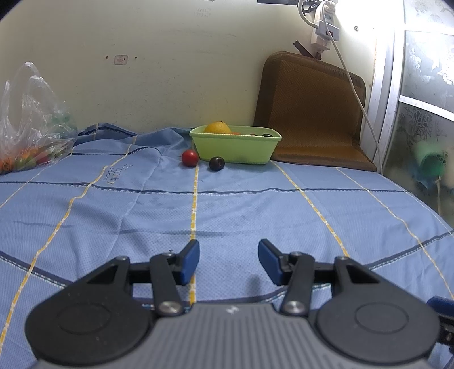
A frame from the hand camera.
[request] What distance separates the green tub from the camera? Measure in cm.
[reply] 37 cm
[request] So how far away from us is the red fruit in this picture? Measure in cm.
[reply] 34 cm
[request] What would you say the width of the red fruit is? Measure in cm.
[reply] 3 cm
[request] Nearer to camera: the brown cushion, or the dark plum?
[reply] the dark plum
